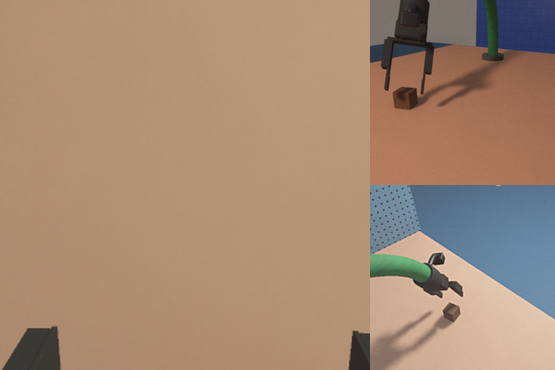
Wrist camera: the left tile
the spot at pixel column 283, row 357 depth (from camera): 0.160 m.
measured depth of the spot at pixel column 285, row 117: 0.178 m.
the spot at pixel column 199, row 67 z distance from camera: 0.178 m.
